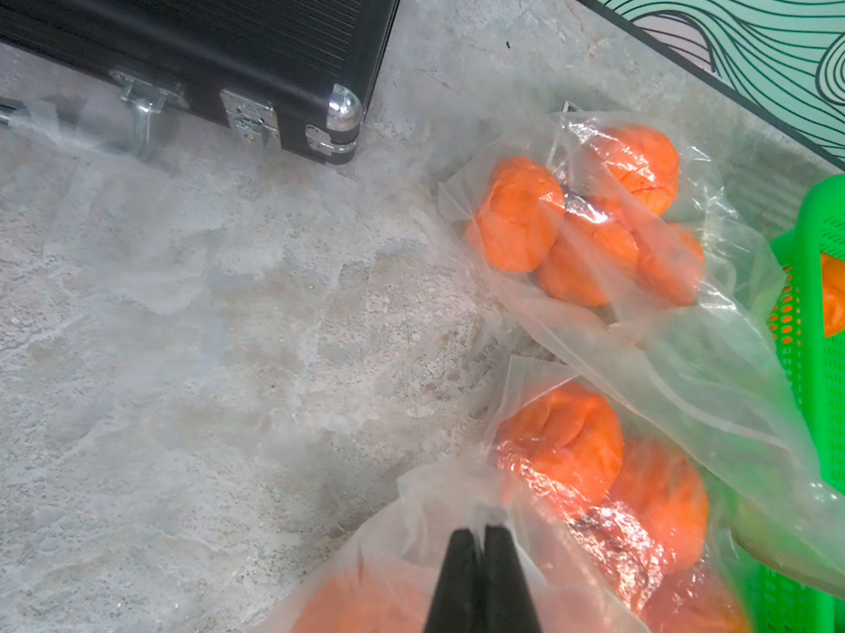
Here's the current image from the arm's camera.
Hit the black latched case at (244,15) from its right side, as seen in the image: would it move toward the picture's middle?
=> no
Which way should the black latched case at (244,15) be pushed to move it toward the nearest side edge of the photo, right or left?
=> left
